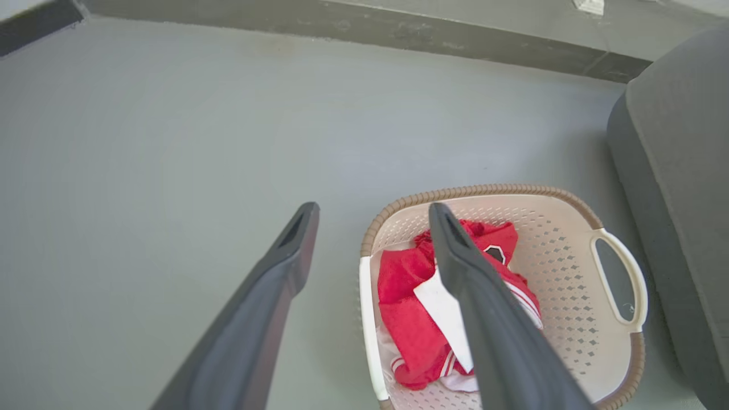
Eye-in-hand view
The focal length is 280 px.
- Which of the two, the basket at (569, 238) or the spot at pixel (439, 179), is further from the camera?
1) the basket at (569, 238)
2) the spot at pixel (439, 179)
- 2)
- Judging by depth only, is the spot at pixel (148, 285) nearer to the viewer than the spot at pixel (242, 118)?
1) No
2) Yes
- 2)
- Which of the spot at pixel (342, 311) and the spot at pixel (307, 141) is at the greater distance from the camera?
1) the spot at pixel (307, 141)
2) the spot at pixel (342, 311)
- 1)
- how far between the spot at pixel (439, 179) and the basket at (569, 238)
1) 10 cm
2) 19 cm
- 2)
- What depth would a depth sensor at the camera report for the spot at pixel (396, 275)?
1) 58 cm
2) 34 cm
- 2)
